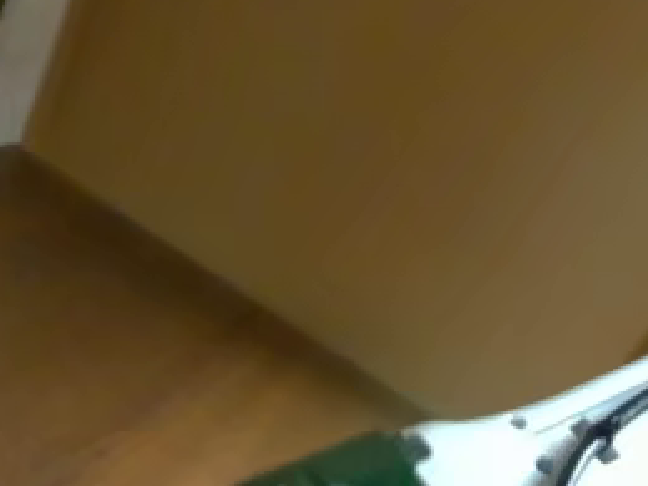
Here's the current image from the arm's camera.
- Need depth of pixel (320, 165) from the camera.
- 102.5 centimeters
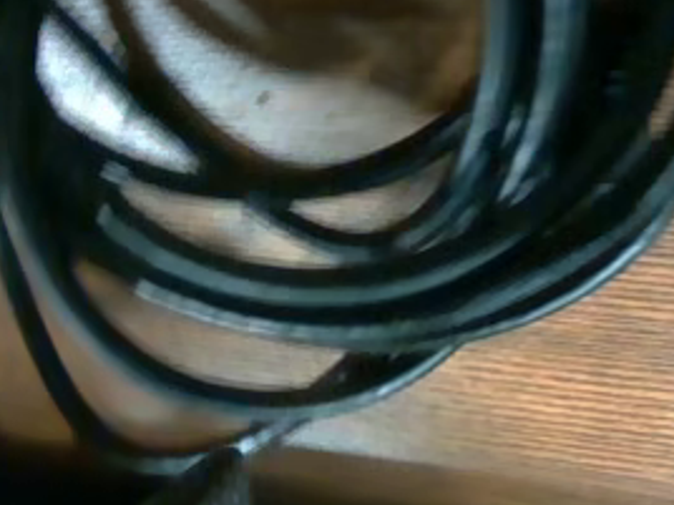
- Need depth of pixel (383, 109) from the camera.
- 15.0 centimeters
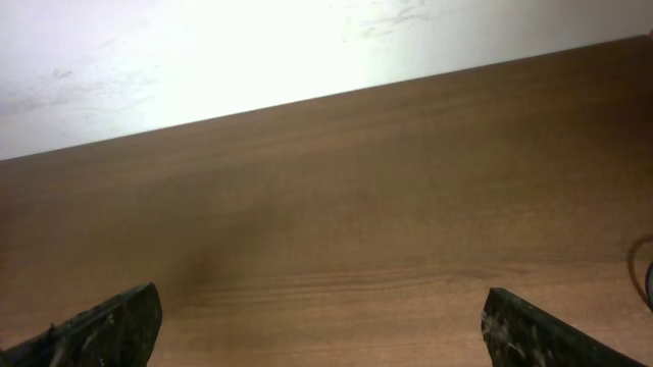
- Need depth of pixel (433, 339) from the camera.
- 40.5 centimeters
